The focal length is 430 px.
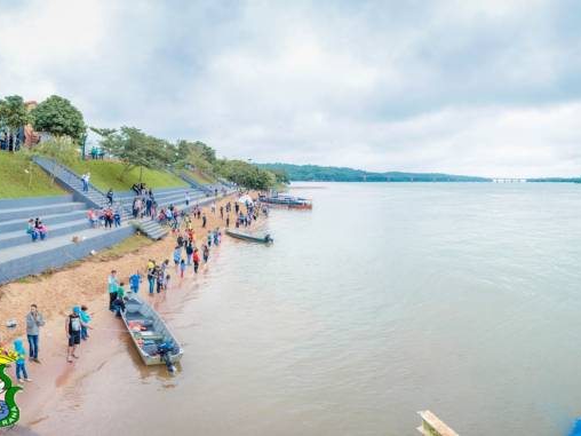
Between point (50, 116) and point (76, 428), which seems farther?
point (50, 116)

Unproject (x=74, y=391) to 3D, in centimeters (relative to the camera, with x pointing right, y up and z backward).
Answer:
(-645, -521, -1287)

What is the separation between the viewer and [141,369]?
14.6 meters

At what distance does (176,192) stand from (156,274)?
126 ft

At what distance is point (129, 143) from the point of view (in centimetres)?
4452

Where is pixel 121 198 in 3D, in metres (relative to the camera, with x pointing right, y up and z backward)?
(-15.81, 1.82, -40.30)

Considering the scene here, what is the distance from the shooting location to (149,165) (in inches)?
1786

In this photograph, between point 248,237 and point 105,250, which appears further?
point 248,237

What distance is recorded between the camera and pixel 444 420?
12889mm

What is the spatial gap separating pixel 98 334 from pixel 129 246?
14466 mm

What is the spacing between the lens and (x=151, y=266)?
2296cm

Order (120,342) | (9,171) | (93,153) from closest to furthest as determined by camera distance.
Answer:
1. (120,342)
2. (9,171)
3. (93,153)

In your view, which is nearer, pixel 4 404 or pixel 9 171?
pixel 4 404

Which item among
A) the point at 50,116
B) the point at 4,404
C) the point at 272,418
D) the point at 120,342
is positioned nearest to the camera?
the point at 4,404

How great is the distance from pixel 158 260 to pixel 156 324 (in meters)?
13.4

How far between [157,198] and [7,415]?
4590cm

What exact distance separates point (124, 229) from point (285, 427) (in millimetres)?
23265

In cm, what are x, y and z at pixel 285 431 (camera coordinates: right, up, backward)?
(-13, -597, -1194)

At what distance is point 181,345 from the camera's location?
56.4 ft

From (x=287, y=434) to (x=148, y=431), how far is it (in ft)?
12.3

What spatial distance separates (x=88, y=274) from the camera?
77.3ft

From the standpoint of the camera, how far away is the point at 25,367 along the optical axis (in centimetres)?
1341

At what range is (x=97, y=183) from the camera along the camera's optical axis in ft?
131
